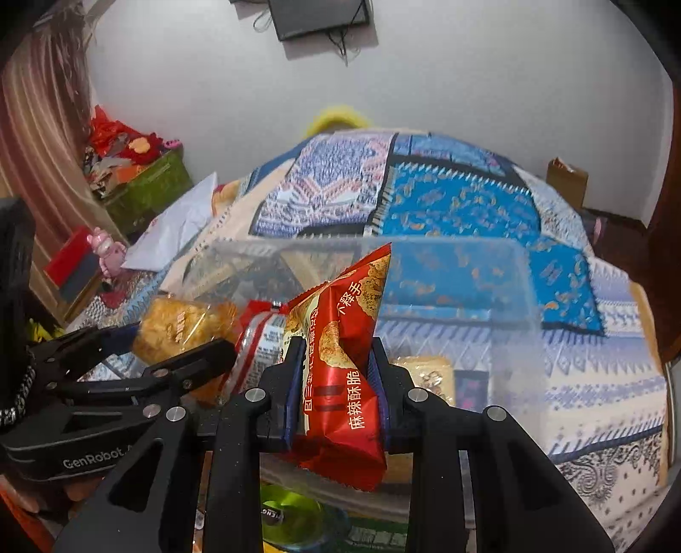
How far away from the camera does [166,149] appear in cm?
121.0

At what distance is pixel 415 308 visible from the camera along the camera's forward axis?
0.214m

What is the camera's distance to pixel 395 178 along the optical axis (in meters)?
0.340

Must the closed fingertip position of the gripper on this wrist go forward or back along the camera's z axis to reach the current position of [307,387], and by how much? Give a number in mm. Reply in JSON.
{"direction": "back", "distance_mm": 44}

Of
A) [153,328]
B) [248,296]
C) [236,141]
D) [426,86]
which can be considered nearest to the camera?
[153,328]

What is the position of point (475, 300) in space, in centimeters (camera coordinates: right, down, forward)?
(11.8, 1.5, 19.5)

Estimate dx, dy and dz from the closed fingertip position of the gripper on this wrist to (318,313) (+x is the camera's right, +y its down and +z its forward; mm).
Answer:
(-7, -24, -28)

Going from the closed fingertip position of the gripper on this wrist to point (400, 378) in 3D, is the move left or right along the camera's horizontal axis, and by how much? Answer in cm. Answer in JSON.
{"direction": "right", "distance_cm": 2.3}

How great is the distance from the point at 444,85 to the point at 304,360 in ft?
4.085

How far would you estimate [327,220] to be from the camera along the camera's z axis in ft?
1.043

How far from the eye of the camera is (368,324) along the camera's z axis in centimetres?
10.4

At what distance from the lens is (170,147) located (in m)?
1.216

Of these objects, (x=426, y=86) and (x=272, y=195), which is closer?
(x=272, y=195)

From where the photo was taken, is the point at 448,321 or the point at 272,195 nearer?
the point at 448,321

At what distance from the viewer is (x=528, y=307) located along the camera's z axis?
0.111 metres

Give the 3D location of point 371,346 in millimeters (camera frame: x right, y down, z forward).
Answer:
(16, 26, 105)

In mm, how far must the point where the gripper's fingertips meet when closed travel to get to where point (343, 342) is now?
36

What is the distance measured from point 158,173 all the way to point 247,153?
548 millimetres

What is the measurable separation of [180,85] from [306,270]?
1.533 meters

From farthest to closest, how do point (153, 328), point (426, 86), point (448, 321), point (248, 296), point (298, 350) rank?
point (426, 86) → point (248, 296) → point (448, 321) → point (153, 328) → point (298, 350)

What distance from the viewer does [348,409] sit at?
0.248 feet

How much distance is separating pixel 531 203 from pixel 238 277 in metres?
0.419

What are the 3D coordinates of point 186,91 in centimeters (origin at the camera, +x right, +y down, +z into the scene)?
(-81.2, -106.5, 100.3)

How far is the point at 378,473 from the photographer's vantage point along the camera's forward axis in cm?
6.7

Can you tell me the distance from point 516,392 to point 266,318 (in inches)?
7.59

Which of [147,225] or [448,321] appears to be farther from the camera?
[147,225]

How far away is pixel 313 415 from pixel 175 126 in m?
1.756
